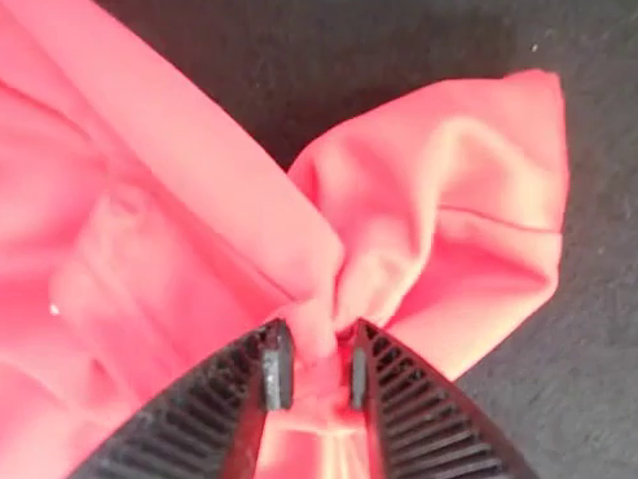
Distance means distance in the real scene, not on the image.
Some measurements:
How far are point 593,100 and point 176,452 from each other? The distance separating point 593,100 and point 176,452 is roughly 135 mm.
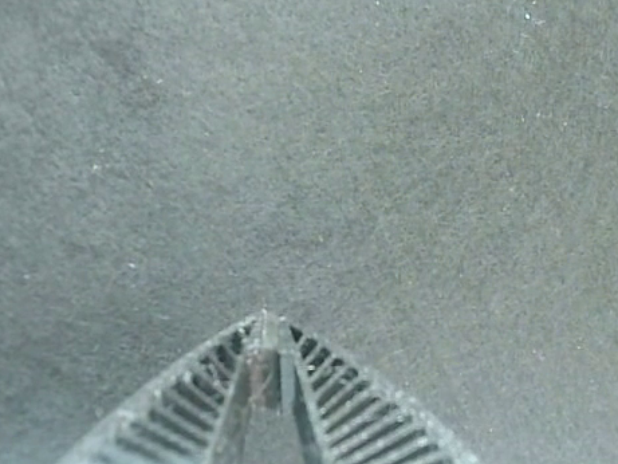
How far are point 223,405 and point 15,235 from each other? The distance separating point 223,405 and point 15,235 is roughly 72 mm.
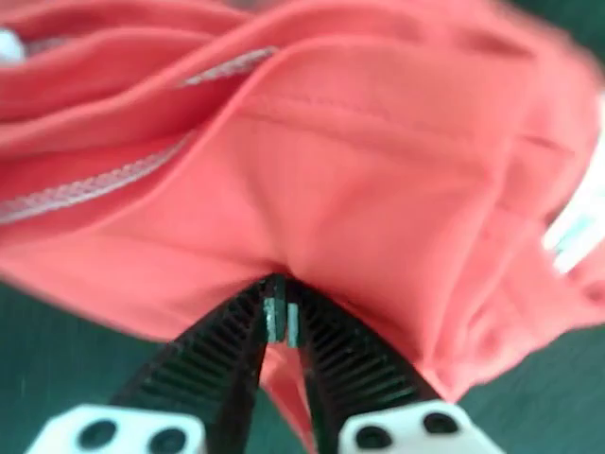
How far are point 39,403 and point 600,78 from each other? The distance separating point 39,403 and point 600,78 is roughly 199 mm.
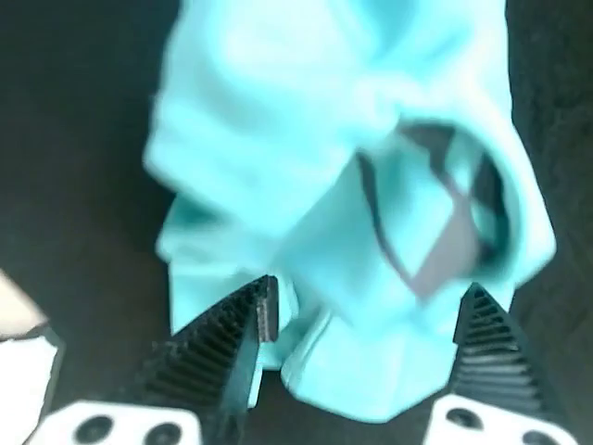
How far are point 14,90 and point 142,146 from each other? The distance separating point 14,90 and point 142,146 is roughly 60 mm.
